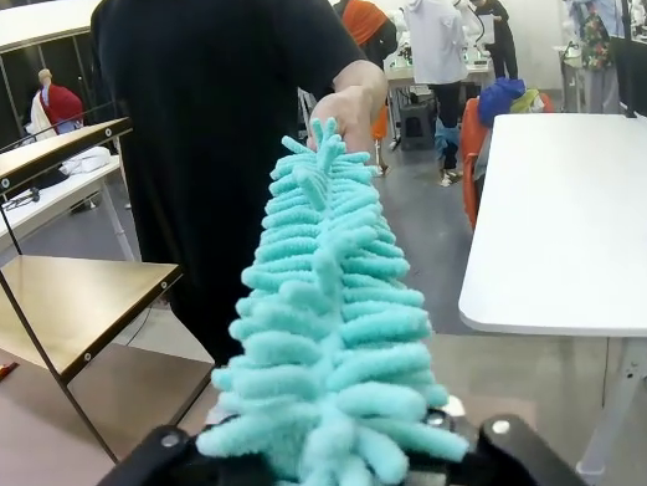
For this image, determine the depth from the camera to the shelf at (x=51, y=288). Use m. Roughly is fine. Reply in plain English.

Close to 0.5 metres.

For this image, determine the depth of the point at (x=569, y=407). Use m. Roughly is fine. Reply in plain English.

Close to 1.2 metres.

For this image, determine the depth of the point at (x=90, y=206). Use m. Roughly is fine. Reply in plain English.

Close to 4.2 metres.

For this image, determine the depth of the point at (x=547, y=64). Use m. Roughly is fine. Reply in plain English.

Close to 4.9 metres.

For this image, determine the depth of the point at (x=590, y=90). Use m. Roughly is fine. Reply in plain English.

Close to 2.5 metres.

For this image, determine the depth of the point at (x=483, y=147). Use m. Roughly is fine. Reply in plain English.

Close to 2.0 metres.

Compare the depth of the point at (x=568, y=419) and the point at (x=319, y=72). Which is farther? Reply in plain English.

The point at (x=568, y=419) sits farther back.

